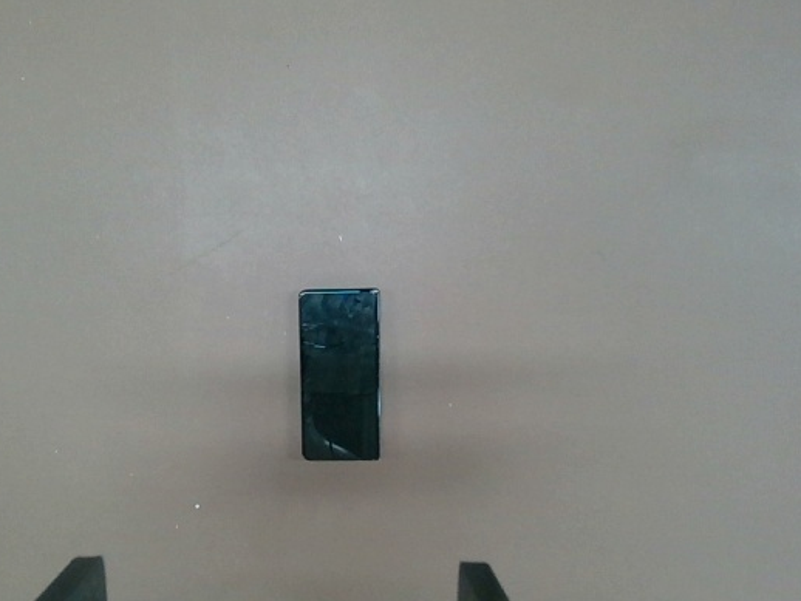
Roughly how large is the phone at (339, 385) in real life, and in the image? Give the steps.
Real span ≈ 15.7 cm
Opposite edges: (339, 289), (339, 459)
Span in pixels = 459 − 289 = 170 px
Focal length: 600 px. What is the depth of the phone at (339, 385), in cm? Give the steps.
Depth = focal length × real span ÷ span in pixels = 600 × 15.7 ÷ 170 = 55.4 cm
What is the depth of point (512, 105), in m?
0.513
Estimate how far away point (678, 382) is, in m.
0.546
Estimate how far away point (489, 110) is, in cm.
51.3
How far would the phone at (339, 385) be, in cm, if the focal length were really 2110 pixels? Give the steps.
Depth = focal length × real span ÷ span in pixels = 2110 × 15.7 ÷ 170 = 194.9 cm
